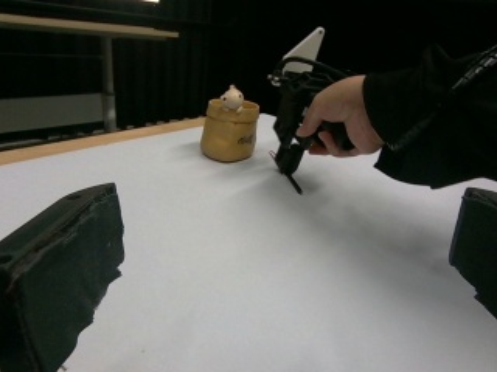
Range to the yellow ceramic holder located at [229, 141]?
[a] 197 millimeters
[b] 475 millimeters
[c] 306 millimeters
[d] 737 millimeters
b
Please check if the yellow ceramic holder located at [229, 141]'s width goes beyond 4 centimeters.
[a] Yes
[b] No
a
